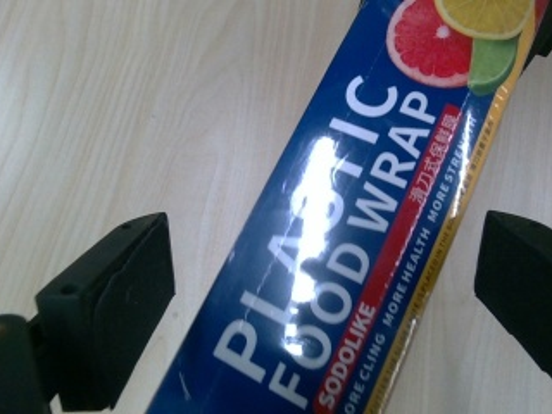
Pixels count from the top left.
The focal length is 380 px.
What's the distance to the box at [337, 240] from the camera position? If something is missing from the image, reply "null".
About 9.5 cm.
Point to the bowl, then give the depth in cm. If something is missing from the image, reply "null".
null
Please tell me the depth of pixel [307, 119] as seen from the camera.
About 10.4 cm.
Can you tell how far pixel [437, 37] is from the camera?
About 10.4 cm.
